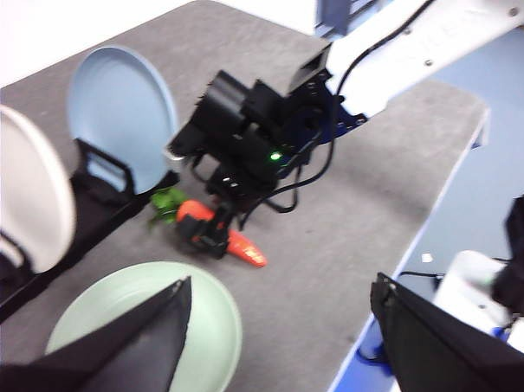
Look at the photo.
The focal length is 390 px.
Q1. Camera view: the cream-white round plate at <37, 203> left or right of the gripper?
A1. Left.

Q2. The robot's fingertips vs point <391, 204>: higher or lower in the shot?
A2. Lower.

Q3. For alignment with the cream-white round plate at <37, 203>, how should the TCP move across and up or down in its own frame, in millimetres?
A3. Left: 294 millimetres, down: 88 millimetres.

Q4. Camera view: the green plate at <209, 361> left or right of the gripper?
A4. Left.

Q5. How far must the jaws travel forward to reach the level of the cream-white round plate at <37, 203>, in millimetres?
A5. Roughly 329 millimetres.

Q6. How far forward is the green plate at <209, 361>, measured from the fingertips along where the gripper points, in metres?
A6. Roughly 0.233 metres.

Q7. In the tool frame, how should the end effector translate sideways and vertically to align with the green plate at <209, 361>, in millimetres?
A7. Left: 82 millimetres, down: 238 millimetres.

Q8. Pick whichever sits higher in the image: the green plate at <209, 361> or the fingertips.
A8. The fingertips.

